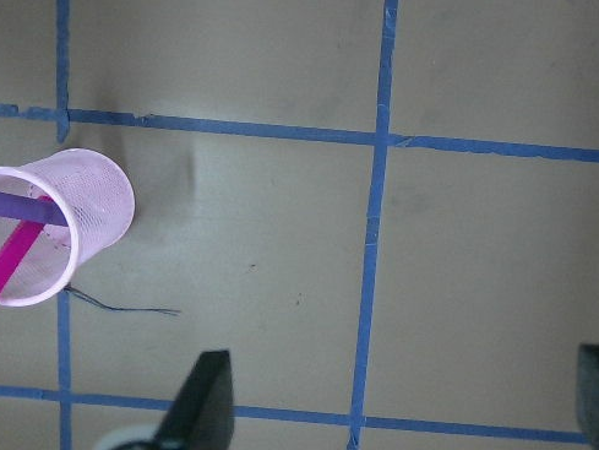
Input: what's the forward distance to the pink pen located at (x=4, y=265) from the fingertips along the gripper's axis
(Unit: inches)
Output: 7.4 inches in the pointing direction.
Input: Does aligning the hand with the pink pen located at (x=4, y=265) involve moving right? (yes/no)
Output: no
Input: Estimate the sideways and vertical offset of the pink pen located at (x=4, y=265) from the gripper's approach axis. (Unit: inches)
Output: Move the gripper 9.1 inches to the left and 1.2 inches down.
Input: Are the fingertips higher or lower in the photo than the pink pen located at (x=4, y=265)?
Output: The fingertips are lower in the photo.
